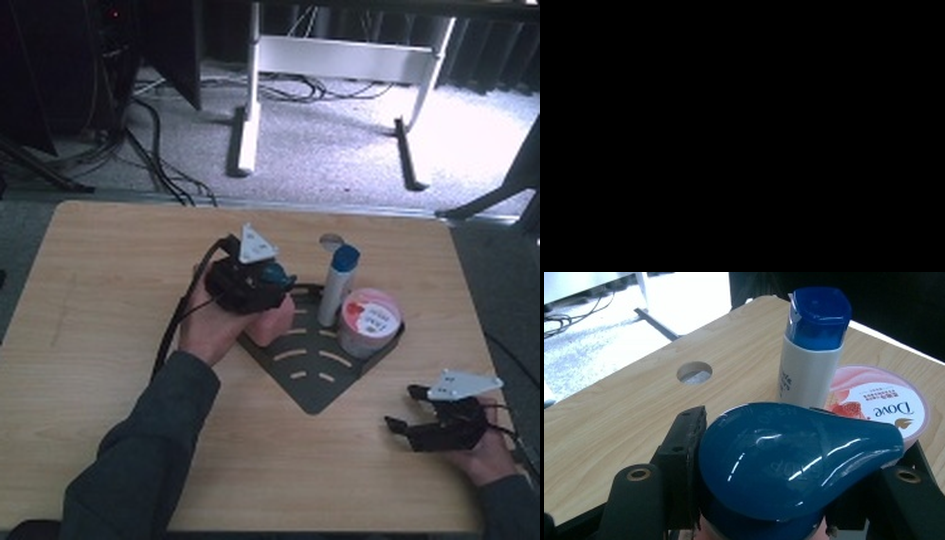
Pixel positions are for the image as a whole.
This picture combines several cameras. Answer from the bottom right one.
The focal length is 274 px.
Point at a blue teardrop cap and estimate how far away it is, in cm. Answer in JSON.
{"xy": [791, 458], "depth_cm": 7.0}
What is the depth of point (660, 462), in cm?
7.7
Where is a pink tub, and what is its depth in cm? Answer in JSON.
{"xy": [881, 403], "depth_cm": 23.4}
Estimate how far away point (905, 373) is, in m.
0.367
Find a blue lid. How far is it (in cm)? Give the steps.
Pixel: (820, 321)
Opposite edges: (790, 318), (849, 318)
Apparent size = 849 - 790 = 59 px
Actual size ~ 3.4 cm
Depth = focal length * actual size / apparent size = 274 * 3.4 / 59 = 15.8 cm
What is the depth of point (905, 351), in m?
0.395
